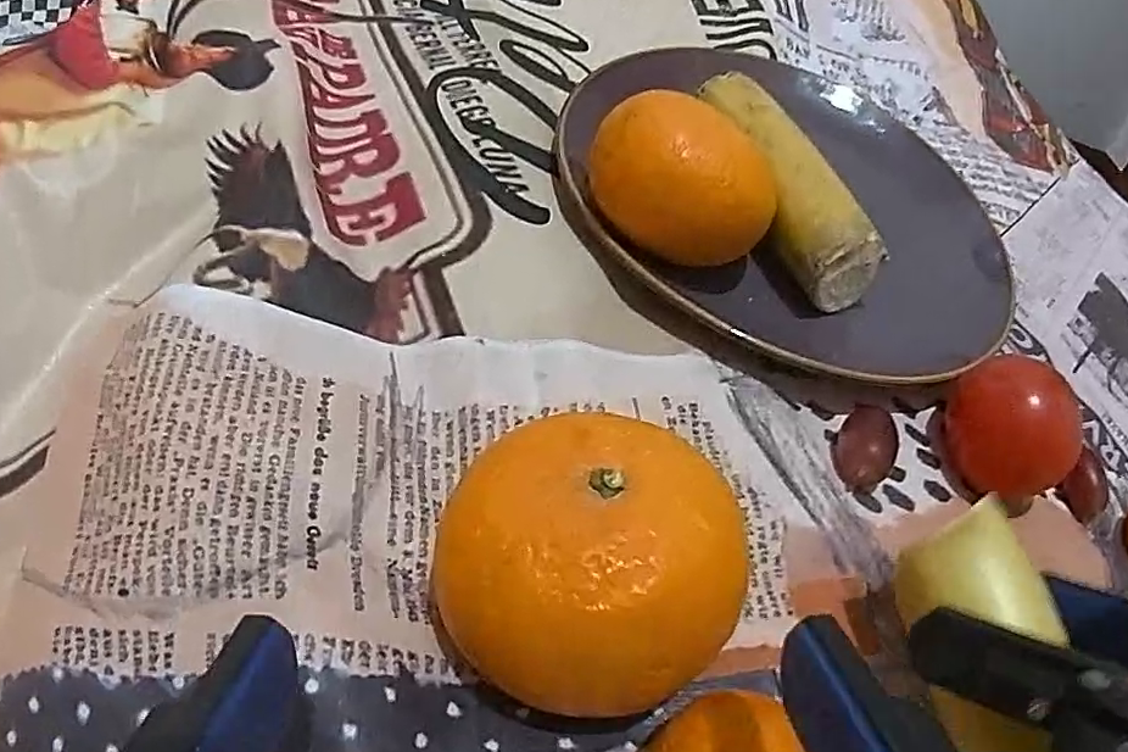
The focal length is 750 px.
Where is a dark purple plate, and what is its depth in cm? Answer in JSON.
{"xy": [936, 310], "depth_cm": 25.7}
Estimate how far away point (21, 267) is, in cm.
18.8
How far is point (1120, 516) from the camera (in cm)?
23.4
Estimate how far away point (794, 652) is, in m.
0.107
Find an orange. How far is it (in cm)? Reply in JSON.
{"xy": [590, 552], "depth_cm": 13.6}
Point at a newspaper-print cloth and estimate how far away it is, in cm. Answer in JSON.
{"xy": [35, 436], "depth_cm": 17.9}
